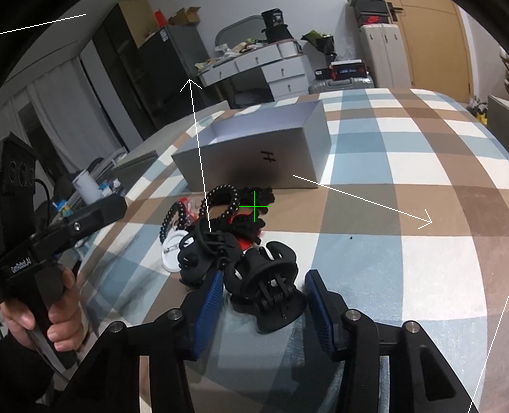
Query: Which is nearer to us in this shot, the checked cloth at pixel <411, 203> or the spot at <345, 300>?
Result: The spot at <345, 300>
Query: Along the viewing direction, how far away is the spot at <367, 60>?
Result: 1.203 m
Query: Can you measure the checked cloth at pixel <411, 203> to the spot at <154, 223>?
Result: 0.309 m
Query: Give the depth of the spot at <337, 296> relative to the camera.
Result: 0.082 m
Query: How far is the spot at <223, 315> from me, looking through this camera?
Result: 0.131 m
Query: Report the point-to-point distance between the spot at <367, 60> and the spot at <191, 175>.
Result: 1.790 m
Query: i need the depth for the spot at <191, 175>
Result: 0.268 m
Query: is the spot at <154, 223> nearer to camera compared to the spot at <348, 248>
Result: No
